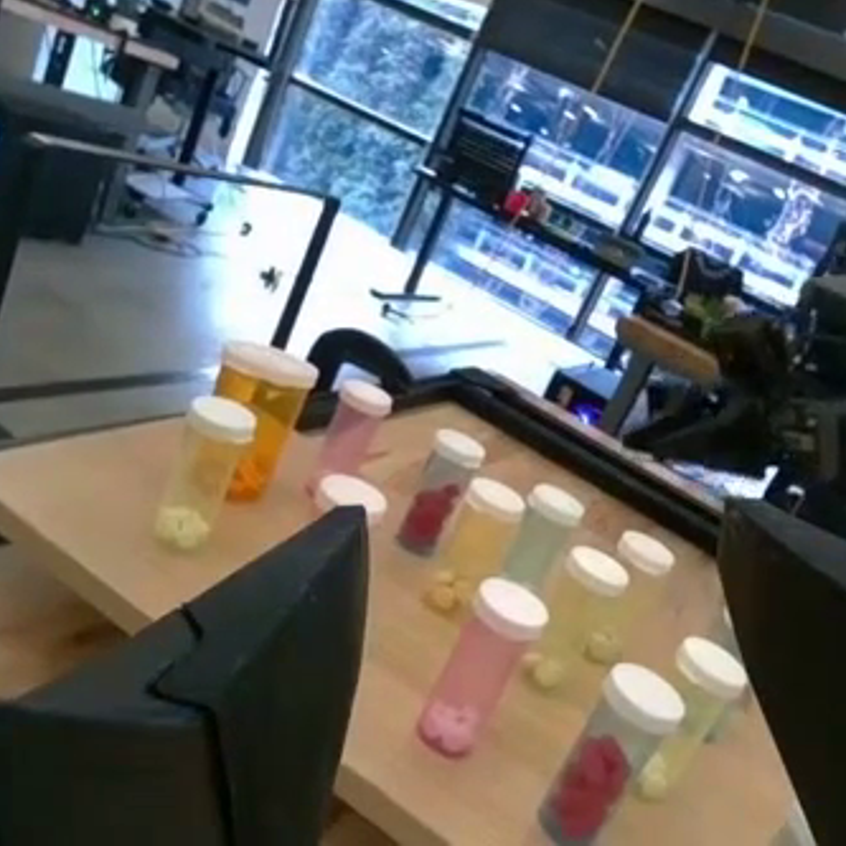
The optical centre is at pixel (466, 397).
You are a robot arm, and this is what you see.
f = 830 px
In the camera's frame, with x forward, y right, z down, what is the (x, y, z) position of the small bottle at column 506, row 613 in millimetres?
(280, 13, 74)

